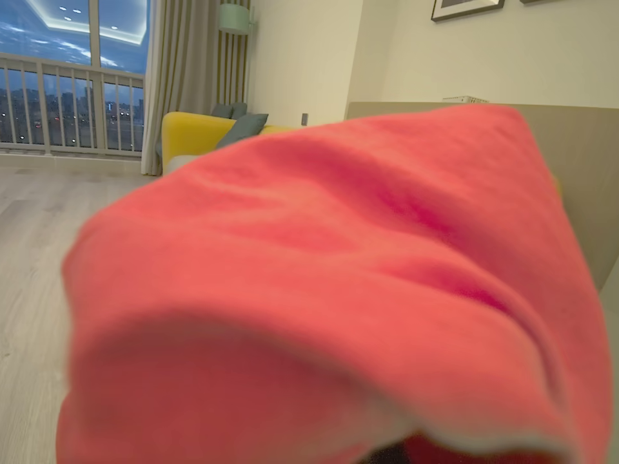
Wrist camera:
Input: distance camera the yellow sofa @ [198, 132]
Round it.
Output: Close to 2.7 meters.
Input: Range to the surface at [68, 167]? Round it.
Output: Roughly 3.1 meters from the viewpoint.
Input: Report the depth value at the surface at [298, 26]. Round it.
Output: About 2.7 meters from the camera.
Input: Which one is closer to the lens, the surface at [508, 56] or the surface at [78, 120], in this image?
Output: Looks like the surface at [508, 56].
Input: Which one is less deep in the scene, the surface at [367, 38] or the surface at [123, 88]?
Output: The surface at [367, 38] sits closer.
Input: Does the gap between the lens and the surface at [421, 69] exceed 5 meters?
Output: Nope
